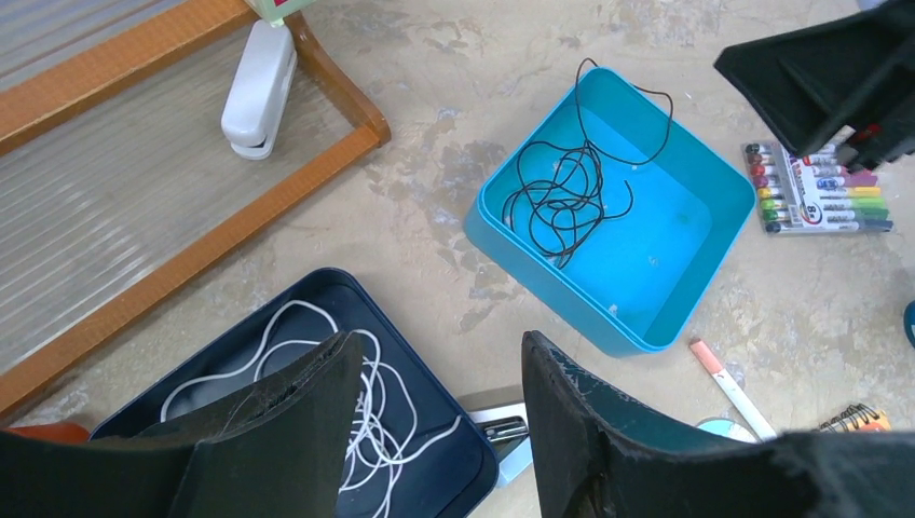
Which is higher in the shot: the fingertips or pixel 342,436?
The fingertips.
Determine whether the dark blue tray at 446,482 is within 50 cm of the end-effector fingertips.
Yes.
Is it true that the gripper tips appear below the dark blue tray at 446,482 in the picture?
No.
